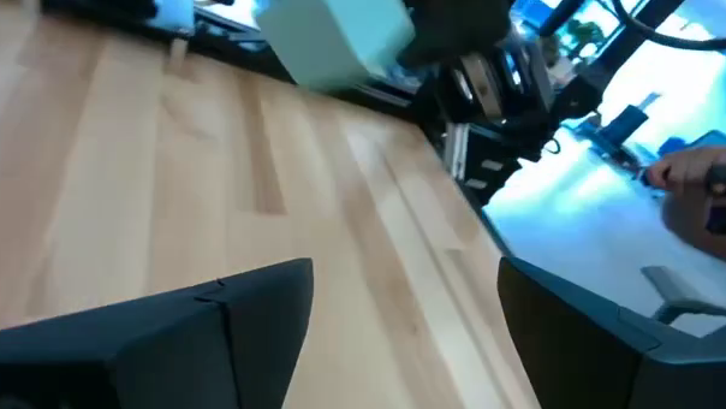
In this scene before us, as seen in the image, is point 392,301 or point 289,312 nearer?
point 289,312

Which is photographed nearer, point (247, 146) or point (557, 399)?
point (557, 399)

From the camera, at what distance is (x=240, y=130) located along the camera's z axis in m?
0.33

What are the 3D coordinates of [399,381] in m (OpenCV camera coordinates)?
(0.021, 0.103, 0.223)

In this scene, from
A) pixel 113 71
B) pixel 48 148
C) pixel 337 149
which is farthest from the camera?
pixel 337 149

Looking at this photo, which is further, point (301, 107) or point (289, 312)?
point (301, 107)

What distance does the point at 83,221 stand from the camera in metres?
0.20

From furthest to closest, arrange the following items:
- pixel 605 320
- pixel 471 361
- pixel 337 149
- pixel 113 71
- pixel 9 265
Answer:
pixel 337 149 > pixel 113 71 > pixel 471 361 > pixel 9 265 > pixel 605 320

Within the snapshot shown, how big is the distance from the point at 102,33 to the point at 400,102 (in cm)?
33.4

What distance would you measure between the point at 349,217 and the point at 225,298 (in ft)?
0.82

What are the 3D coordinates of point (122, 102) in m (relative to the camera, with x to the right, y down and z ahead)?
(-0.175, -0.073, 0.284)

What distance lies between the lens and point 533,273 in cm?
9.0

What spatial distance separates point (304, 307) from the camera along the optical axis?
3.76 inches

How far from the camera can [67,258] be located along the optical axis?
0.19 metres

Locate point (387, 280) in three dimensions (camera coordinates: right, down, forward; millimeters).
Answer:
(18, 56, 283)

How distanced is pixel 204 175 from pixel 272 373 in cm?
22.3

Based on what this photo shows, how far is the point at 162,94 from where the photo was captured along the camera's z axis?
315mm

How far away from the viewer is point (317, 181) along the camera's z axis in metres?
0.33

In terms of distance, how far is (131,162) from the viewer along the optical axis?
0.812 feet

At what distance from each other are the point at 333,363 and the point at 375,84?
0.40m

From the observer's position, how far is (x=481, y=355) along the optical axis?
272 mm

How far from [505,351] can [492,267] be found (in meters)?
0.10

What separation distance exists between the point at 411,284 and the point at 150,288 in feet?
0.57
